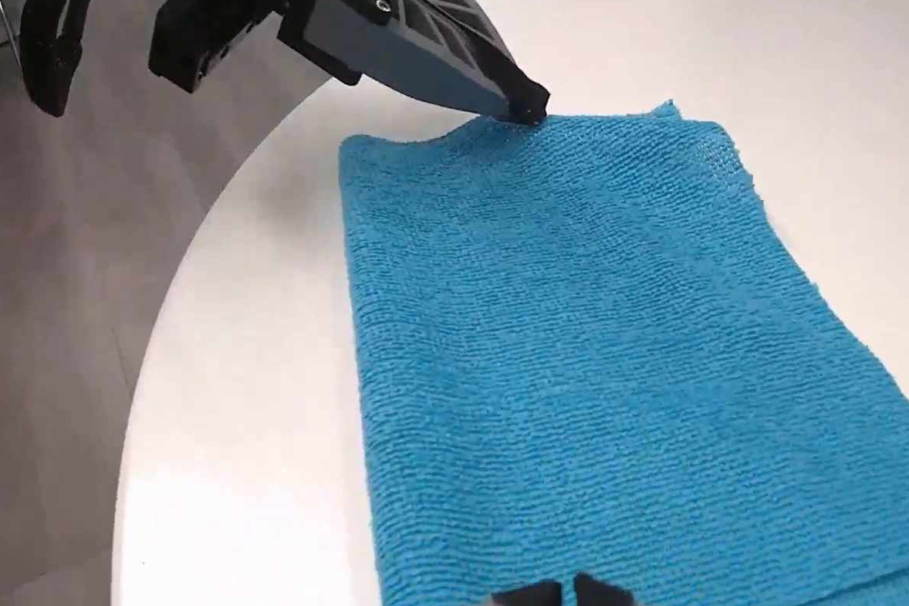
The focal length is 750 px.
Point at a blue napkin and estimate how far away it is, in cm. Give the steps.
Location: (608, 380)
Edges: (363, 413), (882, 366)
Span in the image = √((882 − 363)² + (413 − 366)²) = 521 px
Physical span ≈ 14.8 cm
Distance from the camera = focal length × physical span ÷ span in the image = 750 × 14.8 ÷ 521 = 21.3 cm
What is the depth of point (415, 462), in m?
0.179
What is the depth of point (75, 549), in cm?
103.9
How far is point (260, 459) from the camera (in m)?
0.189
